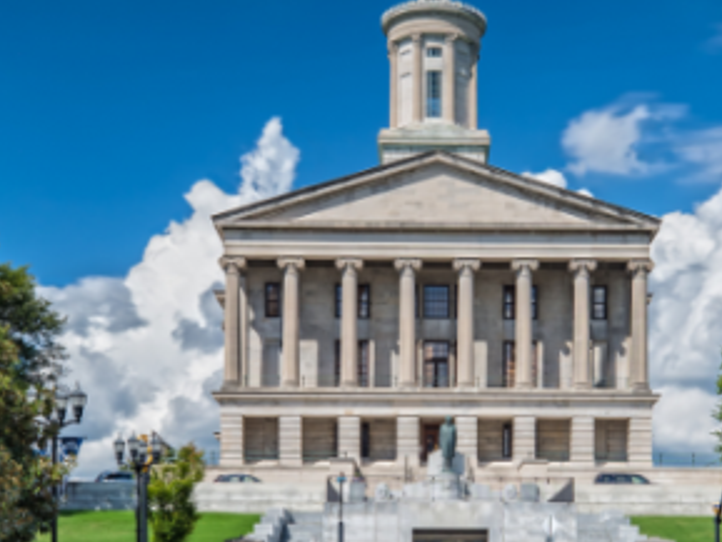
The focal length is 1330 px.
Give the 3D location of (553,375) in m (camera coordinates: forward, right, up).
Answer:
(75.73, 11.01, -6.01)

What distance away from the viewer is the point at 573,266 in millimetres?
72748

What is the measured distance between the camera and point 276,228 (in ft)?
241

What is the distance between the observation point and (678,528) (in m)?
52.1

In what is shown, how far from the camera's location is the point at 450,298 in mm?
76442

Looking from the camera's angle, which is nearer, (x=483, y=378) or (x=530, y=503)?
(x=530, y=503)

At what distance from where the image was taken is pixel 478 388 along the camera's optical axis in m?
71.8

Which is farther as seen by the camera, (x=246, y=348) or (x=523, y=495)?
(x=246, y=348)

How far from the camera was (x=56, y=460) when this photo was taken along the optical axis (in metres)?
28.4

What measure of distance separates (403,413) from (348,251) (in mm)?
9393

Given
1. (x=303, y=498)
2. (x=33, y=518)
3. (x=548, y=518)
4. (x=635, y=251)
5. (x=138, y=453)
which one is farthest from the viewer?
(x=635, y=251)

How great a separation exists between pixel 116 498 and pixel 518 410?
22166 mm

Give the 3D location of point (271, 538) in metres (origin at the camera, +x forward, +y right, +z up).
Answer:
(44.59, -2.97, -8.88)

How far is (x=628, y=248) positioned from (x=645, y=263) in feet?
4.14

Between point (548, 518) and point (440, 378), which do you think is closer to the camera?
point (548, 518)

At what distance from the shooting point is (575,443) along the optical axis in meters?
70.8

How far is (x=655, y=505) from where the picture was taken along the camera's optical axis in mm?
57965

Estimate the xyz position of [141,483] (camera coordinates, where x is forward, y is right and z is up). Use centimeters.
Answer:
(3455, -559, -542)

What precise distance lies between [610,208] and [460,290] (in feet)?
30.9

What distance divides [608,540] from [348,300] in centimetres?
3011

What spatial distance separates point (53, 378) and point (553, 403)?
26.5m

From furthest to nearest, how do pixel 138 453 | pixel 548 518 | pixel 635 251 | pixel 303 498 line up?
pixel 635 251, pixel 303 498, pixel 548 518, pixel 138 453

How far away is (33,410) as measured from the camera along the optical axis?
25.3m
